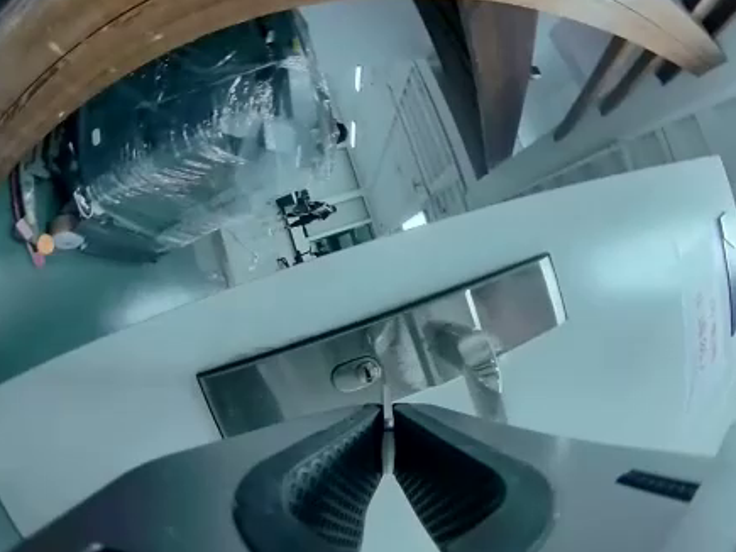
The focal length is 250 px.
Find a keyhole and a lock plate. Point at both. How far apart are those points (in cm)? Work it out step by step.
Keyhole: at (356, 375), depth ≈ 19.2 cm
Lock plate: at (285, 388), depth ≈ 18.5 cm
Offset across the image ≈ 5.7 cm
Depth offset = 19.2 - 18.5 = 0.7 cm
Straight-line distance = √(offset across the image² + depth offset²) = √(5.7² + 0.7²) = 5.7 cm
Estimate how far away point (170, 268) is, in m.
1.333
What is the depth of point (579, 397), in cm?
23.3
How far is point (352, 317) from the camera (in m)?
0.200
